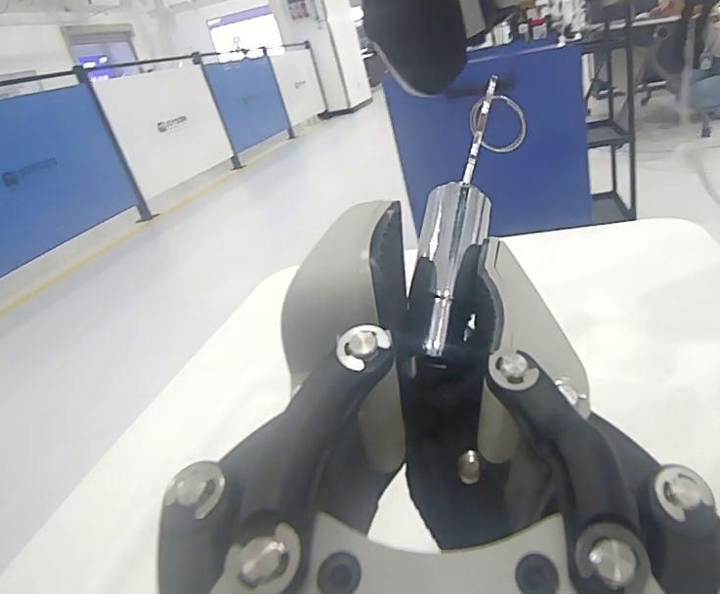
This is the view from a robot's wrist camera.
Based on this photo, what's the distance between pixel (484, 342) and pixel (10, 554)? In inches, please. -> 61.8 in
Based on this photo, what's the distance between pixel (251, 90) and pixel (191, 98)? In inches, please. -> 34.9 in
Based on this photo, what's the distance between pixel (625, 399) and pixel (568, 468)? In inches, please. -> 12.2 in
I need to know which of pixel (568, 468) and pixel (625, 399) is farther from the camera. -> pixel (625, 399)
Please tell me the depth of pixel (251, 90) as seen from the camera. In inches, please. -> 184.0 in
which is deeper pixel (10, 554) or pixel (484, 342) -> pixel (10, 554)
